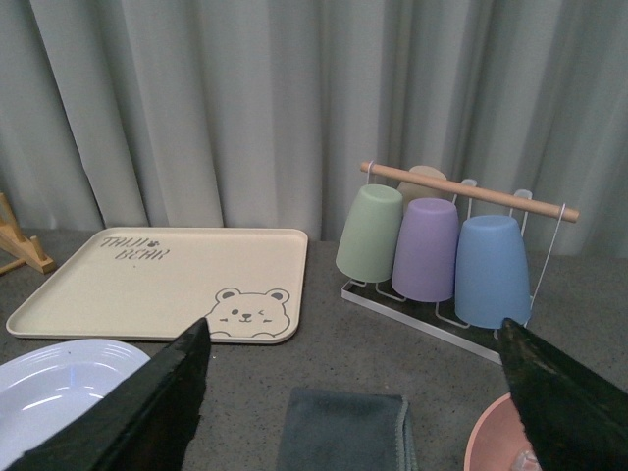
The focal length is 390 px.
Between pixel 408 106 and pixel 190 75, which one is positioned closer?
pixel 190 75

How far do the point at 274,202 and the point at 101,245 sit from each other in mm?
313

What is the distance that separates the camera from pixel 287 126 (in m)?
0.594

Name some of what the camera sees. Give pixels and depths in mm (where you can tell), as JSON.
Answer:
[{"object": "grey cloth", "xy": [344, 432], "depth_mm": 363}, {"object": "pink dish", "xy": [501, 442]}]

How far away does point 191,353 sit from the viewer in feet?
0.280

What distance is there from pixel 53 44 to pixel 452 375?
26.48 inches

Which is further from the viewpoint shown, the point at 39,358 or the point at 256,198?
the point at 256,198

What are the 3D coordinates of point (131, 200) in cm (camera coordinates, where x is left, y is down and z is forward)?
(32.1, -7.0, 68.4)

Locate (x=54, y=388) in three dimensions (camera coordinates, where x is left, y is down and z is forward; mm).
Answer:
(274, 156, 408)

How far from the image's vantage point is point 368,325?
1.639 ft

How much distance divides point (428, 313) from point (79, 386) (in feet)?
1.352

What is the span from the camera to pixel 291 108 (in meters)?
0.582

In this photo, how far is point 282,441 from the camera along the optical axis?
363 millimetres

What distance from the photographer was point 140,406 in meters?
0.069

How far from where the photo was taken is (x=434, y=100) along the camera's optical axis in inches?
22.95

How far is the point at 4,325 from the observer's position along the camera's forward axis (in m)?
0.518

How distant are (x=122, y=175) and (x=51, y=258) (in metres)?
0.173

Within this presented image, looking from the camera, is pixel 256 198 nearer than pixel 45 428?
No
